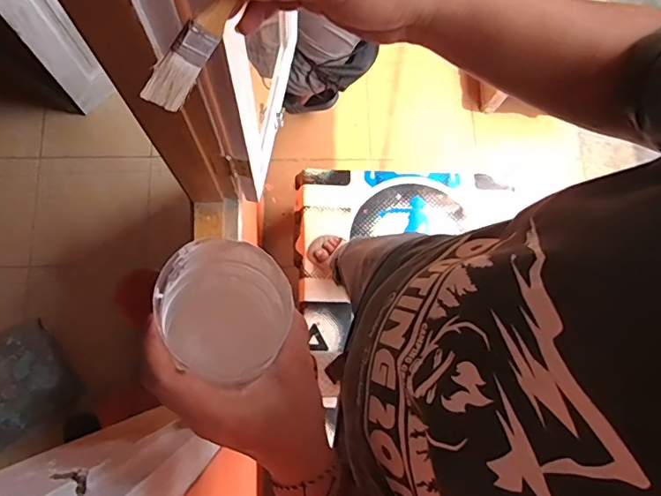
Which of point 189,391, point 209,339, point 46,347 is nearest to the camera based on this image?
point 189,391

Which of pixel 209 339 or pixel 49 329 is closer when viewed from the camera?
pixel 209 339

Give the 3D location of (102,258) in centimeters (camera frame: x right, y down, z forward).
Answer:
(-77.5, 3.4, 162.4)

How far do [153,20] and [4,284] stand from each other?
59.10 inches

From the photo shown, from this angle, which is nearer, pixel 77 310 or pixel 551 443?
pixel 551 443

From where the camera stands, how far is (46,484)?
280 mm

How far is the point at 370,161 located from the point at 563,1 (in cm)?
151.6

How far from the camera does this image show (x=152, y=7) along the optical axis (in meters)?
0.440

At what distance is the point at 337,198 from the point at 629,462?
1177 millimetres

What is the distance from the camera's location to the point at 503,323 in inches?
10.81

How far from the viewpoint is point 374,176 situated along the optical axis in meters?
1.377

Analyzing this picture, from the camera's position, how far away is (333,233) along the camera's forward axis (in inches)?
52.49

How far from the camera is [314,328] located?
4.216ft

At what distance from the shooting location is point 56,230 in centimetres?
164.7

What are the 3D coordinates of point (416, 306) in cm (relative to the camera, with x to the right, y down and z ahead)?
(6.0, 4.2, 35.3)

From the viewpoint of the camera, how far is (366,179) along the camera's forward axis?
54.09 inches

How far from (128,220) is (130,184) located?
0.126 m

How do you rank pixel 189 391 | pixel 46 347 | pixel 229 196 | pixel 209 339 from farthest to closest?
pixel 46 347
pixel 229 196
pixel 209 339
pixel 189 391

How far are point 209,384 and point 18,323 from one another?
5.082 feet

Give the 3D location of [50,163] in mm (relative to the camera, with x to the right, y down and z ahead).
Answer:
(-999, -301, 1690)

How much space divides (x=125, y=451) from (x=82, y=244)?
142.8 centimetres

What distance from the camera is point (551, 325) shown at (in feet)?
0.810
